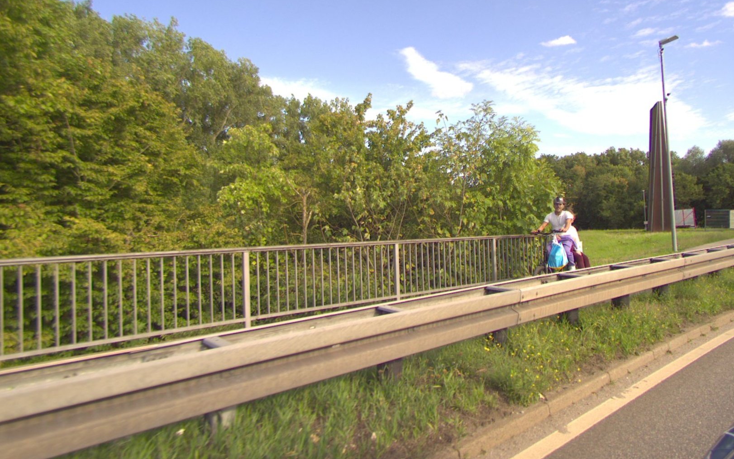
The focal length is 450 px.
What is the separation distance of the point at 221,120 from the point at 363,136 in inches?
2359

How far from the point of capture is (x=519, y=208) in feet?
31.8

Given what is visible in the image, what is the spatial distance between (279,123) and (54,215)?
224 ft

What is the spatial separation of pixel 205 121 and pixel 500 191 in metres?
66.9

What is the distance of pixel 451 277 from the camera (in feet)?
28.9

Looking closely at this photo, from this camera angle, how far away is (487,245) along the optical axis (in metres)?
8.89

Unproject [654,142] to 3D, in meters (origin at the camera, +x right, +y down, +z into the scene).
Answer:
(28.47, -8.22, 43.38)

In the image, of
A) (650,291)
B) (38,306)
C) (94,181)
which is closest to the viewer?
(650,291)

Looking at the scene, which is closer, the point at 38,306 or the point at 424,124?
the point at 38,306

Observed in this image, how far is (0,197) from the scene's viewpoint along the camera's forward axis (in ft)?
26.9

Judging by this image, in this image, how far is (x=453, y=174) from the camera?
9.61 m

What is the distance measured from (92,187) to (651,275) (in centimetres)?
1108

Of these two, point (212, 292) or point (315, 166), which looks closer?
point (212, 292)

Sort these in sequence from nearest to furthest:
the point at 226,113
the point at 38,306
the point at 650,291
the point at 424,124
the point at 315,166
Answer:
the point at 650,291
the point at 38,306
the point at 424,124
the point at 315,166
the point at 226,113

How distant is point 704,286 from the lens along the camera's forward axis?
23.3ft

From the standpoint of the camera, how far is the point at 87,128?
349 inches

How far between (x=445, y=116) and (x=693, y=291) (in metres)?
4.97

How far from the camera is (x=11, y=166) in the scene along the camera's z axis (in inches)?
356

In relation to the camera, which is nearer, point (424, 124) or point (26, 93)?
point (26, 93)

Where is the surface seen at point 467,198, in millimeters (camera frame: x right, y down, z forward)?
(2147, -636, 9490)

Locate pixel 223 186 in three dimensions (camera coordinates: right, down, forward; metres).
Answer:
(-3.92, -1.15, 12.42)

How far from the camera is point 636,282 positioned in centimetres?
528

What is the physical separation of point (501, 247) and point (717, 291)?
3.48 metres
